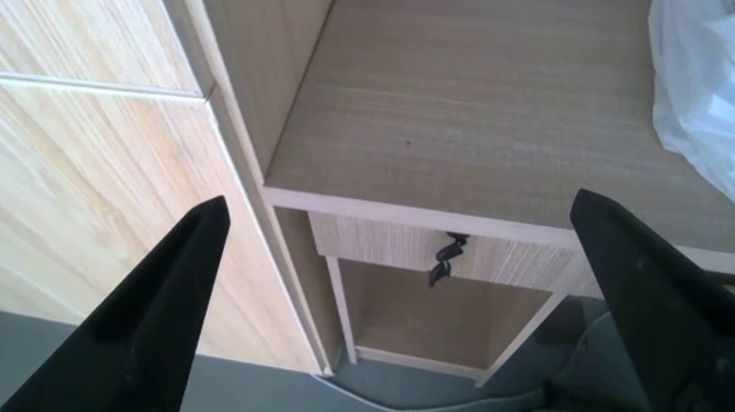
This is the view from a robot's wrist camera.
pixel (321, 324) depth value - 699 mm
Euclidean pixel (629, 0)–pixel (160, 148) - 517 mm
Euclidean distance pixel (38, 210) to pixel (114, 6) - 320 mm
real distance pixel (454, 303) to pixel (321, 324) - 316 mm
depth to pixel (454, 303) - 897 mm
pixel (38, 210) range from camera - 446 mm
pixel (629, 0) z distance from camera - 514 mm
pixel (114, 6) depth - 228 mm
